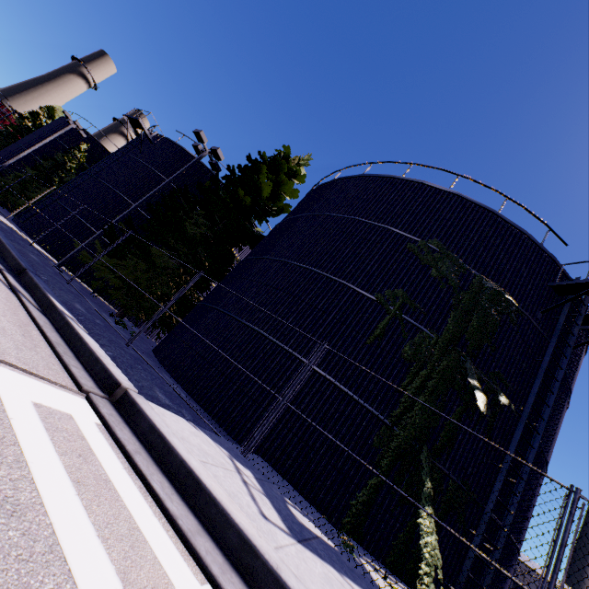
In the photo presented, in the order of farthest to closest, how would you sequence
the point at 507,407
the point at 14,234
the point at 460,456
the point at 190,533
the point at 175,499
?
the point at 14,234, the point at 507,407, the point at 460,456, the point at 175,499, the point at 190,533

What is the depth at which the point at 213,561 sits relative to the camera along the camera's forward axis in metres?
2.28

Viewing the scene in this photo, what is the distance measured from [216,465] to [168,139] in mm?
26249

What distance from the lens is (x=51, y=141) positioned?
33688 millimetres

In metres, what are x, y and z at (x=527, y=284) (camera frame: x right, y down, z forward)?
(8.55, -0.35, 10.80)

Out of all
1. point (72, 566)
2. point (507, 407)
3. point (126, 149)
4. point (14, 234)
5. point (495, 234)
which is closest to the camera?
point (72, 566)

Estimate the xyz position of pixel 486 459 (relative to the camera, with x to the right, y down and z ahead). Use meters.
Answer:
(5.70, 4.91, 8.75)

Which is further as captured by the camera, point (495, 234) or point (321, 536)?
point (495, 234)

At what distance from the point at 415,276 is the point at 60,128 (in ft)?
145

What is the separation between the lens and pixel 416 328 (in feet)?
31.0

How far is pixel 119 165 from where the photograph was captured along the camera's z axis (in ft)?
74.1

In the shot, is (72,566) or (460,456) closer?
(72,566)

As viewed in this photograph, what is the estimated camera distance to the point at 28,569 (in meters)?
1.30

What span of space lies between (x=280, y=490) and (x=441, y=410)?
17.6ft

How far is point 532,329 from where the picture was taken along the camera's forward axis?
34.1 feet

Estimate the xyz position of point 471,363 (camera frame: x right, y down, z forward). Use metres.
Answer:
(5.47, 2.15, 9.09)

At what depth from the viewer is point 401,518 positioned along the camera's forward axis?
760 cm

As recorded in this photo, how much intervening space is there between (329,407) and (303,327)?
2626 millimetres

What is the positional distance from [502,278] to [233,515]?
37.8 ft

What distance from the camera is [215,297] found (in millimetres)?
13000

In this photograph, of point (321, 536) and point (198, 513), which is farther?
point (321, 536)

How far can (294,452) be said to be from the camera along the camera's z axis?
788 cm

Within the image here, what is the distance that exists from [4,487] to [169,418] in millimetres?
2767
